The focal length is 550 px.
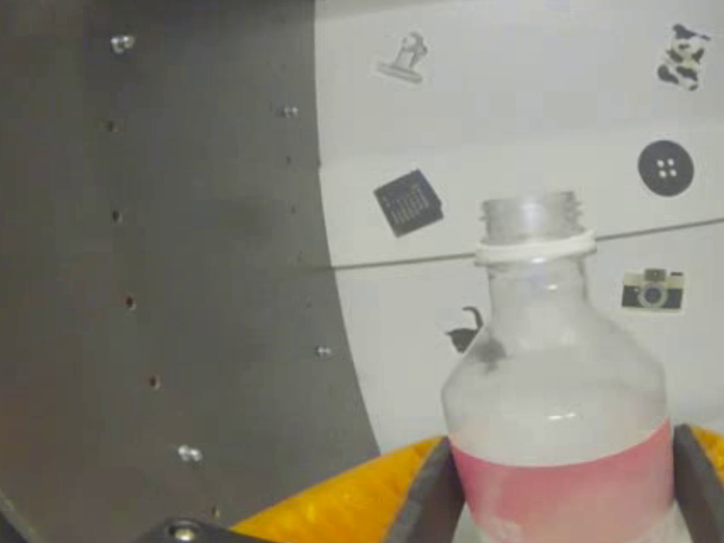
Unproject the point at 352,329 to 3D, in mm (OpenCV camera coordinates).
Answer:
(-9, 49, 411)

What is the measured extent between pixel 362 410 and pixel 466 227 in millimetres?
179

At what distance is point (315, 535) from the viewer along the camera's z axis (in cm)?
11.1

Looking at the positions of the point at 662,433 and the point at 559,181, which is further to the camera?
the point at 559,181

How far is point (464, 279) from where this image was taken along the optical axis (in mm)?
384

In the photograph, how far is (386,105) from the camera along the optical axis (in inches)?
14.89

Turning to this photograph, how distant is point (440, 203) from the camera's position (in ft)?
1.239

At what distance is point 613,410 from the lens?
11.2cm

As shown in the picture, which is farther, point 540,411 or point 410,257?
point 410,257

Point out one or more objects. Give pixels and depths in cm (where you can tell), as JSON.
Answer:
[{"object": "clear bottle", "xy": [562, 430]}, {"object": "back wall", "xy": [553, 92], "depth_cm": 34.2}]

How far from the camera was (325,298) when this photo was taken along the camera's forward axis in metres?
0.380

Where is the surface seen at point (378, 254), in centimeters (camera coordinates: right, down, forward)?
(1.2, -1.4, 39.5)

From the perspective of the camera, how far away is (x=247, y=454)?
24.2cm

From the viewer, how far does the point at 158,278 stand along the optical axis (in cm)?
20.4

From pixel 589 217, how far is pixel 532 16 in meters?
0.175

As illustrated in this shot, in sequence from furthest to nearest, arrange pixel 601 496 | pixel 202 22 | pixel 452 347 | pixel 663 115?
pixel 452 347
pixel 663 115
pixel 202 22
pixel 601 496

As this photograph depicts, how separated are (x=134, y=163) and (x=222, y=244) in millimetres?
74

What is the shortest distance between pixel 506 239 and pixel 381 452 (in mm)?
349
